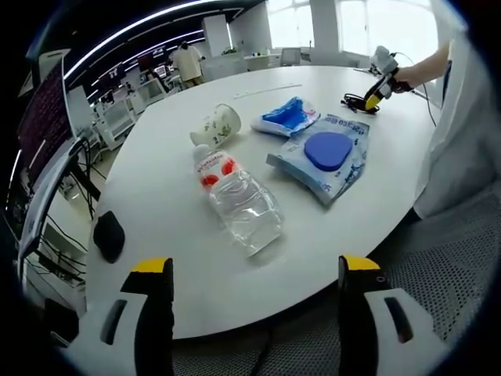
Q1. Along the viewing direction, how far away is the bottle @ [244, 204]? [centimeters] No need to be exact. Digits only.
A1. 16

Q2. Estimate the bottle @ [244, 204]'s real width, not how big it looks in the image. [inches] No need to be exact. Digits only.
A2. 2

